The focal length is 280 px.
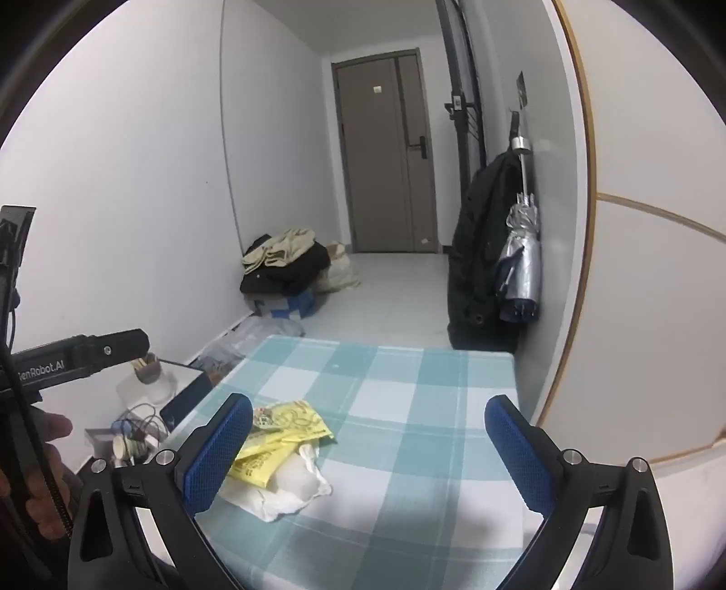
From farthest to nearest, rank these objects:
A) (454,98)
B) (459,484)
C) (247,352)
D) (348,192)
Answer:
(348,192), (247,352), (454,98), (459,484)

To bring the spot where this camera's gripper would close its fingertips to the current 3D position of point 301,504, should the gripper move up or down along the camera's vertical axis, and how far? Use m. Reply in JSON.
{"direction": "down", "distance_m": 0.145}

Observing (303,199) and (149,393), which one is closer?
(149,393)

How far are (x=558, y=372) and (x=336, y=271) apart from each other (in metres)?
1.467

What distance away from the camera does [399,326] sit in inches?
53.94

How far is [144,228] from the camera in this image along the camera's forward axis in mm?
798

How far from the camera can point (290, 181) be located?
1.688 m

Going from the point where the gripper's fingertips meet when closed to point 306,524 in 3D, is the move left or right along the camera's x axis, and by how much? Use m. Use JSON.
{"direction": "left", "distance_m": 0.058}

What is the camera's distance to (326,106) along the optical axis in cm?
195.6

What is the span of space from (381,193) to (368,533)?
8.003 ft

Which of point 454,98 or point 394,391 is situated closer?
point 394,391

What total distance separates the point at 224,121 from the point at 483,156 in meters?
1.312

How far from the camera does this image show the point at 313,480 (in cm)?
23.7

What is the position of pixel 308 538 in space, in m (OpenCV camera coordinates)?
(-0.052, 0.202, 0.187)

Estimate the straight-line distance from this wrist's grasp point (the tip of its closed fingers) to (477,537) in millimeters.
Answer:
182

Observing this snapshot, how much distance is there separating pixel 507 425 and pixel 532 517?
186mm

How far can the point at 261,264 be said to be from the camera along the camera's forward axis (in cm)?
129.0

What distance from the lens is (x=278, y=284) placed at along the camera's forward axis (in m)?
1.301

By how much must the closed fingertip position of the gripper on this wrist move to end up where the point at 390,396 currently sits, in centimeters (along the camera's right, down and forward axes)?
(3.0, 6.9, 22.0)

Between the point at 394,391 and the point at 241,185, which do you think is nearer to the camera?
the point at 394,391

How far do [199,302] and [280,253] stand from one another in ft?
1.477

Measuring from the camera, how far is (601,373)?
32.5cm

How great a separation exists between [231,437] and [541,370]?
44.0cm

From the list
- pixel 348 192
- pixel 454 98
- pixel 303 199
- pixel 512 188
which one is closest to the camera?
pixel 512 188

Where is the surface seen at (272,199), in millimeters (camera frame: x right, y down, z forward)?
(-577, -700, 1536)

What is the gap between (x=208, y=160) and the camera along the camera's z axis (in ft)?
3.389

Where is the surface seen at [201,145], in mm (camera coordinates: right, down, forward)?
(-775, -791, 964)
